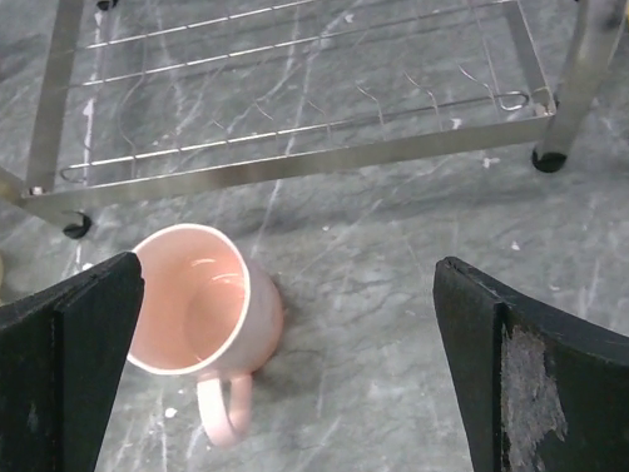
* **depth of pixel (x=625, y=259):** 32 cm
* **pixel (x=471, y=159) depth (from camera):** 37 cm
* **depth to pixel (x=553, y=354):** 8 cm
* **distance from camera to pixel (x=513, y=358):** 9 cm
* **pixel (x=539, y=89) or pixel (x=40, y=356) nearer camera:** Pixel (x=40, y=356)
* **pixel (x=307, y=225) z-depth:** 38 cm
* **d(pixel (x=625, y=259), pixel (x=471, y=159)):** 12 cm
